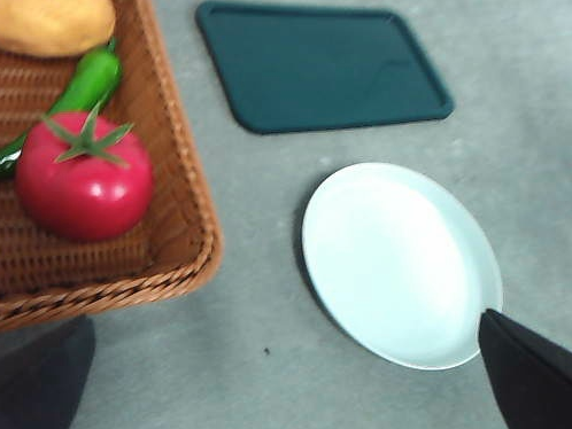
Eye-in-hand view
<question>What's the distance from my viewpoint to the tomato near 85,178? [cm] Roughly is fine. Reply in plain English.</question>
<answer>Relative to the camera, the tomato near 85,178 sits at a depth of 30 cm.</answer>
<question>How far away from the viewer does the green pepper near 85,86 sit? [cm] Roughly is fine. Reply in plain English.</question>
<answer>The green pepper near 85,86 is at a depth of 38 cm.</answer>
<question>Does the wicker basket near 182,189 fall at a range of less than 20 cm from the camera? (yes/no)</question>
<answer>No</answer>
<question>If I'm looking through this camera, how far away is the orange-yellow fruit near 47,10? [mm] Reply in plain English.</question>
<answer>Along the camera's viewing axis, the orange-yellow fruit near 47,10 is 368 mm out.</answer>
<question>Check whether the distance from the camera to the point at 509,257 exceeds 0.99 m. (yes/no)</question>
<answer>No</answer>
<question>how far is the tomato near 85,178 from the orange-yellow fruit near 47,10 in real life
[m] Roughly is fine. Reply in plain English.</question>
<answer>The distance separating the orange-yellow fruit near 47,10 and the tomato near 85,178 is roughly 0.15 m.</answer>
